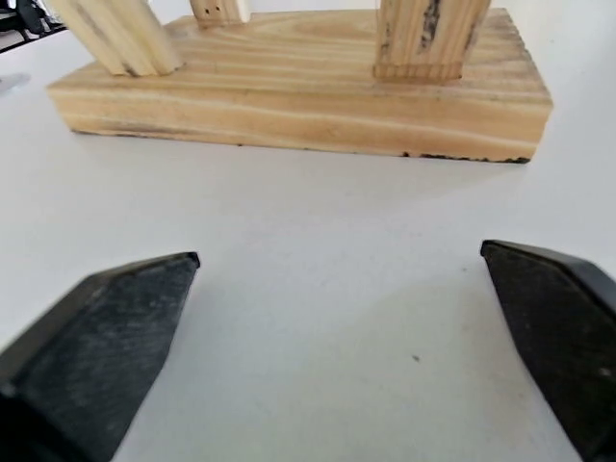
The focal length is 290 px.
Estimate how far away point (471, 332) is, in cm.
9.2
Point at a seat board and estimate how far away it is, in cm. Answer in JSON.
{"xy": [298, 91], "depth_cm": 14.1}
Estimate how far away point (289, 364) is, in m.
0.089
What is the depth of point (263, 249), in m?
0.117
